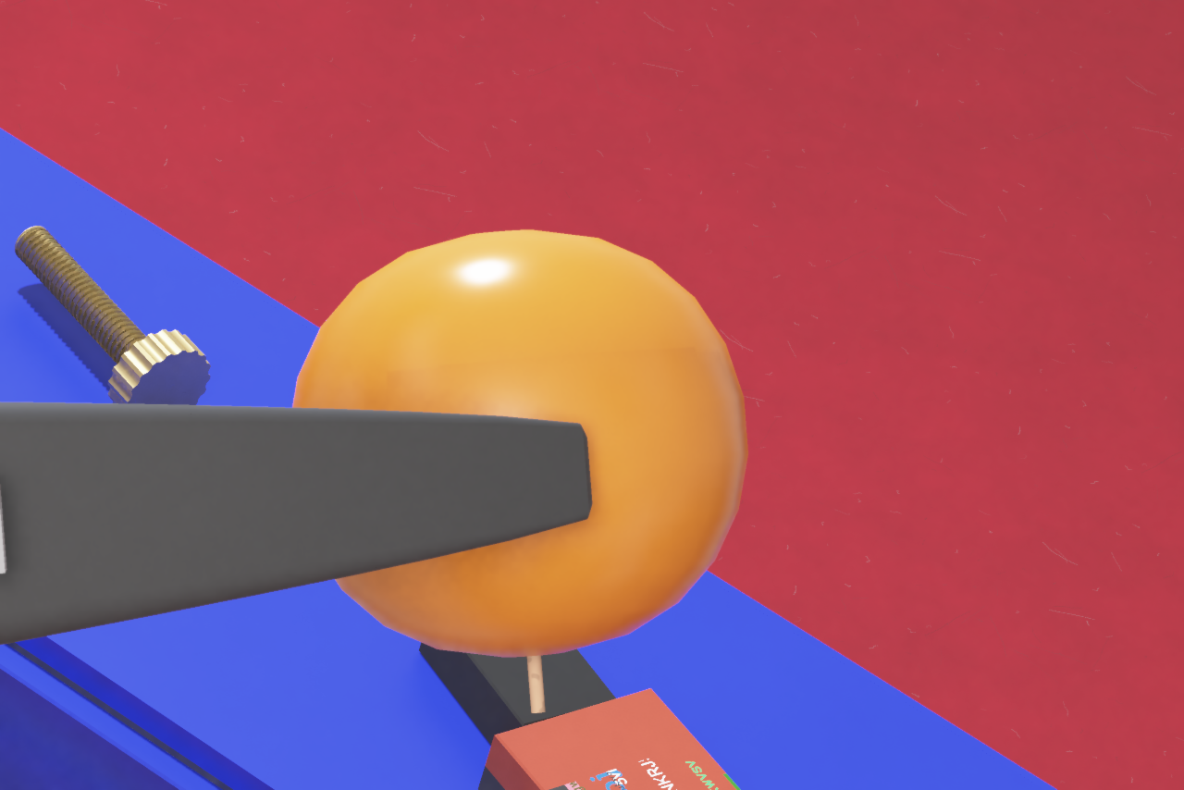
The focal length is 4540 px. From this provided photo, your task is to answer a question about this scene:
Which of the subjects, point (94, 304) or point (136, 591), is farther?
point (94, 304)

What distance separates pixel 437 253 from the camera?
776mm

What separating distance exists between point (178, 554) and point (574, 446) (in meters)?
0.079

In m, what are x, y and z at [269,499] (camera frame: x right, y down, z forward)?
(-0.050, 0.016, 0.708)

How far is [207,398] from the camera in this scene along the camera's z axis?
176.5 centimetres

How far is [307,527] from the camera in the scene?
2.335 feet

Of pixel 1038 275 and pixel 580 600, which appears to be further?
pixel 1038 275

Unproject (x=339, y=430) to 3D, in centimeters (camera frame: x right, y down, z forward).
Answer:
(-4.0, 0.6, 71.6)

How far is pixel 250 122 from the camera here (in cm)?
285.3

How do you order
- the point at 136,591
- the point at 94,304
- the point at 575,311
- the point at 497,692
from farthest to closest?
the point at 94,304
the point at 497,692
the point at 575,311
the point at 136,591

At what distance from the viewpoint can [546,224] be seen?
284.4 centimetres

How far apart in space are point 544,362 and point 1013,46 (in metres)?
2.424

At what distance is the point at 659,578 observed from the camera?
771 millimetres

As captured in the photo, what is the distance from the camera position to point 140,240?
6.019 feet

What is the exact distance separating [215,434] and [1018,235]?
2288mm

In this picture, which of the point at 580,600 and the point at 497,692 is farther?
the point at 497,692

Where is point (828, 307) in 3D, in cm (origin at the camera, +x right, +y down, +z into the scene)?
(14.8, -5.5, 284.6)

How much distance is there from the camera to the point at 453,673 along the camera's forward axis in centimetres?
165.8

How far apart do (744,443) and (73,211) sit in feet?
3.554

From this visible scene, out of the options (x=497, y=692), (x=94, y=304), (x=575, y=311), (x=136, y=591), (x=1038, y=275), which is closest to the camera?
(x=136, y=591)

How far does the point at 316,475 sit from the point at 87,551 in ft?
0.140

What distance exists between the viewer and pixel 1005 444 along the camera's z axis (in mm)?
2777

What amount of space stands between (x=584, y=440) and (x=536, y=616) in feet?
0.118
